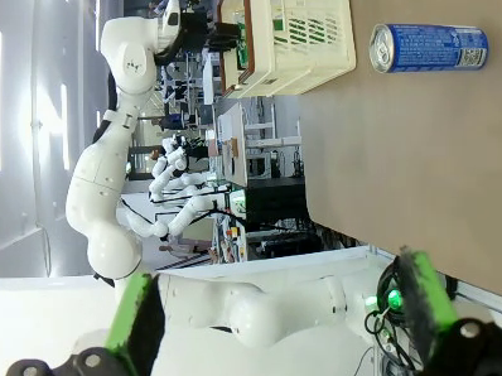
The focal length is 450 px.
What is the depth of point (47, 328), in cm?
159.5
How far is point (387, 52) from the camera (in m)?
0.461
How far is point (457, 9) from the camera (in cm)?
52.9
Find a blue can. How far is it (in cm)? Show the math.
Pixel: (430, 46)
Edge pixels: (428, 25), (428, 71)
Size in pixels = 71 - 25 = 46 px
True size ≈ 5.0 cm
Depth = focal length · true size / size in pixels = 450 · 5.0 / 46 = 48.9 cm
